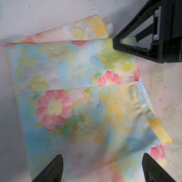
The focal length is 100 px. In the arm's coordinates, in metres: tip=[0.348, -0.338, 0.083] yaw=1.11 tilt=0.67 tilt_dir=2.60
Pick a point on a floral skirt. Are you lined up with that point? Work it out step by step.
Floral skirt: at (70, 94)
Going straight down, the gripper lands at: (99, 147)
Gap right in the image ≈ -0.042 m
Gap up in the image ≈ 0.064 m
Image right, in the arm's axes = (cos(yaw), sin(yaw)) = (cos(1.11), sin(1.11)) = (0.445, 0.896)
Image up, in the arm's axes = (-sin(yaw), cos(yaw)) = (-0.896, 0.445)
Move = gap right × image right + gap up × image up = -0.042 × (0.445, 0.896) + 0.064 × (-0.896, 0.445) = (-0.076, -0.009) m
Goal = tip + move = (0.348, -0.338) + (-0.076, -0.009) = (0.272, -0.347) m
Length of the move = √((-0.076)² + (-0.009)²) = 0.077 m
Lined up (within 0.02 m)? 0.077 ≥ 0.02, so no
